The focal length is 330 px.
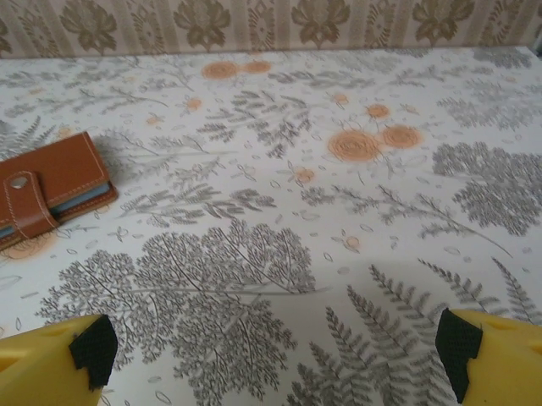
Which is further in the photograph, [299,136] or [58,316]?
[299,136]

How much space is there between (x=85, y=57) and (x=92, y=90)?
84mm

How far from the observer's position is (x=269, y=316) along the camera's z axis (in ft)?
0.579

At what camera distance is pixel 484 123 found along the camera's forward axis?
0.278m

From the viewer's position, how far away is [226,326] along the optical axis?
17.3 centimetres

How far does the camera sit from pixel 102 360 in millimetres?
88

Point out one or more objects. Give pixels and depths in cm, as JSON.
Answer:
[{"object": "card holder", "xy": [51, 188], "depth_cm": 22.0}]

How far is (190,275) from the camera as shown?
195 millimetres

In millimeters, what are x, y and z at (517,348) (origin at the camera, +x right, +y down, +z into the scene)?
(50, 30, 67)

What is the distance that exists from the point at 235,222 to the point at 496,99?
26.8 cm

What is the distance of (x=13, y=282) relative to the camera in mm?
196

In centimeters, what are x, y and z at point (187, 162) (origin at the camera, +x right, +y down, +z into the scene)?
(-6.8, -3.1, 26.0)

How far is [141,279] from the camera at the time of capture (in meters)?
0.194

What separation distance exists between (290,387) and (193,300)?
0.226ft

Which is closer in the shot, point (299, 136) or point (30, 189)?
point (30, 189)

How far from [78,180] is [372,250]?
0.200 meters

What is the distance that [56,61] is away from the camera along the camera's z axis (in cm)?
38.9

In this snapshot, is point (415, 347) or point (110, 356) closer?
point (110, 356)
